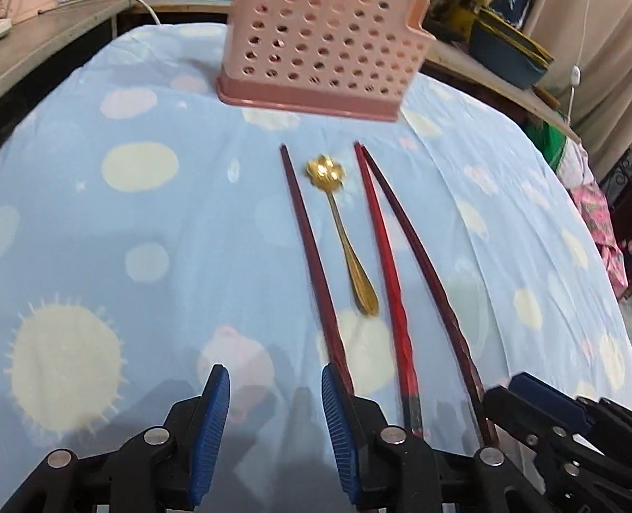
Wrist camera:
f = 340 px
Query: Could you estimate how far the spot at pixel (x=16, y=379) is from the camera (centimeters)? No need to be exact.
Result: 10 cm.
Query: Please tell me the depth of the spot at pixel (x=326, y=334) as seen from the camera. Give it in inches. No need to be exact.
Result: 6 in.
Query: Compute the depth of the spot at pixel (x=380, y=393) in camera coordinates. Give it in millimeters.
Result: 152 mm.
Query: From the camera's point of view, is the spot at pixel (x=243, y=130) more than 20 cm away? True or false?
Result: True.
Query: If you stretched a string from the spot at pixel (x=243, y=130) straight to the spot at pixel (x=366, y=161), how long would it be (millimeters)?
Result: 98 mm.
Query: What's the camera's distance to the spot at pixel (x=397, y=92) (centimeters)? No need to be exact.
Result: 30 cm.
